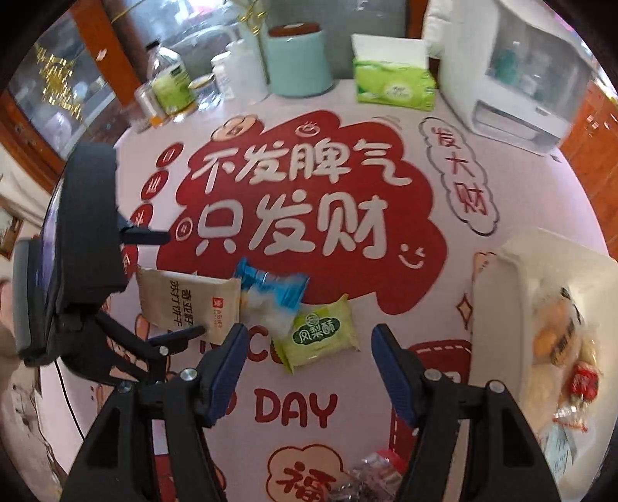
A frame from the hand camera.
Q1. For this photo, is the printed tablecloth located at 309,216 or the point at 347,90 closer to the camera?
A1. printed tablecloth located at 309,216

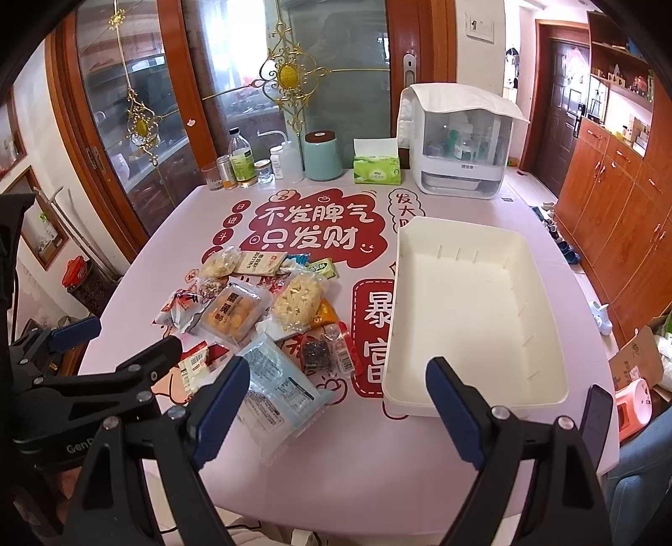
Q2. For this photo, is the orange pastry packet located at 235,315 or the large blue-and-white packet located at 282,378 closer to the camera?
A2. large blue-and-white packet

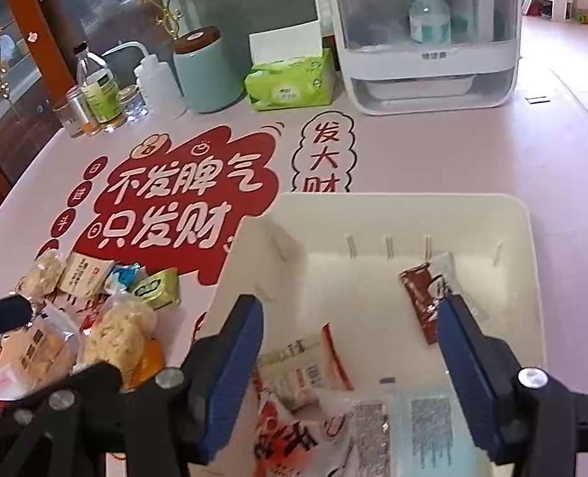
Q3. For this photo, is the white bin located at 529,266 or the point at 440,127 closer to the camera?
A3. white bin located at 529,266

